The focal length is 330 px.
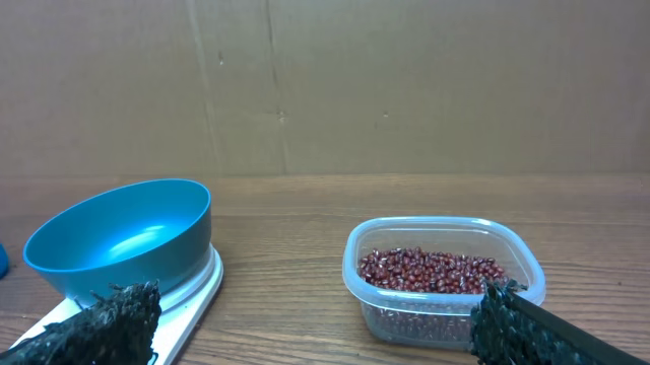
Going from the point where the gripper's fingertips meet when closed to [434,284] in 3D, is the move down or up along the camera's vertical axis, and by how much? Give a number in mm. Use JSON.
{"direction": "down", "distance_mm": 57}

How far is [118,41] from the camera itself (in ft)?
1.988

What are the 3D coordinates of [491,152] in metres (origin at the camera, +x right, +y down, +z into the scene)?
(0.305, -0.051, 0.592)

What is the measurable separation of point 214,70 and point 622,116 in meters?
0.700

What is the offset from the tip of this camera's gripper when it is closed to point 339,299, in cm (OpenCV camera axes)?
(1.9, 9.0, 25.2)

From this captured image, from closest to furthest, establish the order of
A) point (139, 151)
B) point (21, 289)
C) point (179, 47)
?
point (21, 289) < point (179, 47) < point (139, 151)

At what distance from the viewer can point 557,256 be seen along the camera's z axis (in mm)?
383

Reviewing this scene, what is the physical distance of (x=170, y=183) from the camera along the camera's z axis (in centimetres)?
40.3

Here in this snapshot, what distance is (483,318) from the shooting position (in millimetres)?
94

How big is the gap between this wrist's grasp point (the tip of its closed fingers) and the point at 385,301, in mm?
174

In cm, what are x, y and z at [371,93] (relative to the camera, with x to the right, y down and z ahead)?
(8.6, -15.4, 58.0)

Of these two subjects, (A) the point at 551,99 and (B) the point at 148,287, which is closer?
(B) the point at 148,287

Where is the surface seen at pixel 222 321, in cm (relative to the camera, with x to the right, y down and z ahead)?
(-10.0, 14.3, 33.1)

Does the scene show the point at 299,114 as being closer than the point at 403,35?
No

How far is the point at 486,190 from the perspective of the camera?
54.6 cm

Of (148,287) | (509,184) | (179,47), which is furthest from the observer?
(179,47)

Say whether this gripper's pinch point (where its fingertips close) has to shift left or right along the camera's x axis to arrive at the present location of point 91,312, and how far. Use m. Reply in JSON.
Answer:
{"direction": "left", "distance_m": 0.050}

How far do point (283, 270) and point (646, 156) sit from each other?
63.7 centimetres

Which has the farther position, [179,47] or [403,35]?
[179,47]

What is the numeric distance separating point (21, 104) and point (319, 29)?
65.4 cm

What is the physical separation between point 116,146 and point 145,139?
76 mm

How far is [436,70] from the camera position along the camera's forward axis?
1.803 ft

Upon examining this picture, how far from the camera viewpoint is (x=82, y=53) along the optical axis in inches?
24.65

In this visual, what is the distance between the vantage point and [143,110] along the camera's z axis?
0.656 meters

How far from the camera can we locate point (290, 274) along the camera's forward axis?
38.9 cm

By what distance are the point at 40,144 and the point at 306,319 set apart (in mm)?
763

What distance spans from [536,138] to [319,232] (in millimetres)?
419
